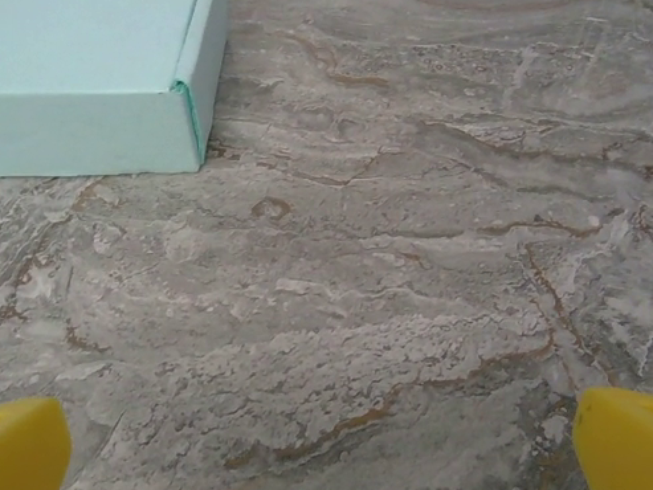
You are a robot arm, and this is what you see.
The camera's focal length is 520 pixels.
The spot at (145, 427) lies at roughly 151 mm from the camera.
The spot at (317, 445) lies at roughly 149 mm from the camera.
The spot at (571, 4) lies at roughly 301 mm from the camera.
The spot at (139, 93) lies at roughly 181 mm from the camera.
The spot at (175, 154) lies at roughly 204 mm from the camera.
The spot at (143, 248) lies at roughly 190 mm from the camera.
